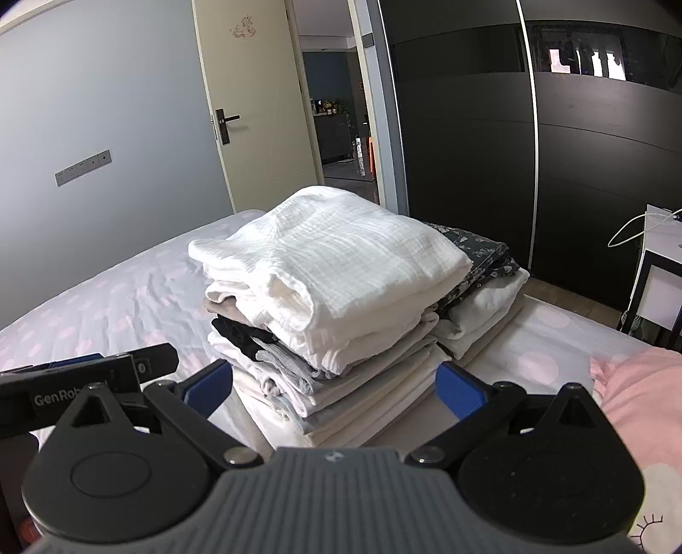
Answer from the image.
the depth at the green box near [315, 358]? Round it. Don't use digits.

not in the image

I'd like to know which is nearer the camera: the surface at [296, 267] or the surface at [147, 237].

the surface at [296, 267]

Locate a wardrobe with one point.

[469, 127]

